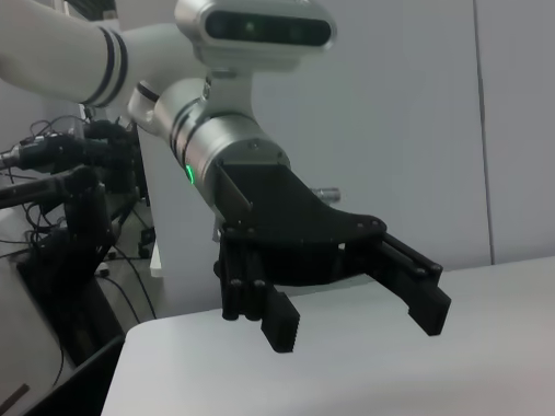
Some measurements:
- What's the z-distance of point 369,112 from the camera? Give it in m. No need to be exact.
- about 0.77 meters
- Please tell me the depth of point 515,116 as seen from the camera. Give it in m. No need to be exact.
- about 0.78 meters
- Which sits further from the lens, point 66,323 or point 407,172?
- point 66,323
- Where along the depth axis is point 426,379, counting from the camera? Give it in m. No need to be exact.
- about 0.54 meters
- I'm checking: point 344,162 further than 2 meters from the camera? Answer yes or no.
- no
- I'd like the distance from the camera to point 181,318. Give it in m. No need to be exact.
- about 0.75 meters
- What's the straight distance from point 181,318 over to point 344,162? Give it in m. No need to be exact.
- about 0.26 meters
